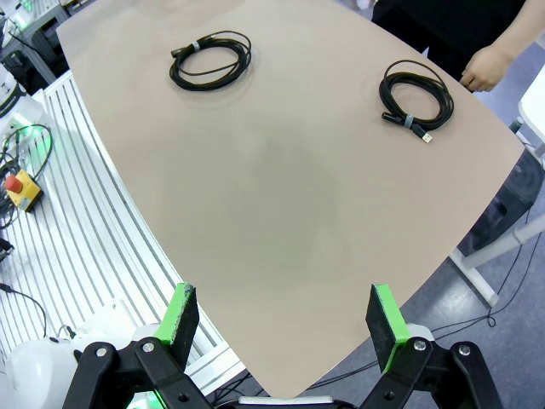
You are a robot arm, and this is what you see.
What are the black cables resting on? The black cables are resting on the tan tabletop.
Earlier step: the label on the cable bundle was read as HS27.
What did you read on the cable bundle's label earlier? The label on the cable bundle read HS27.
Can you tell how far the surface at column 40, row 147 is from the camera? about 700 mm
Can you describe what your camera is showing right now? Two coiled black cables lie on a tan tabletop, with my black and green gripper fingers at the bottom of the view. To the left is a ridged metal surface with a yellow and red button box, and a person's hand and dark clothing are visible at the upper right.
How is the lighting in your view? Bright and fairly even.
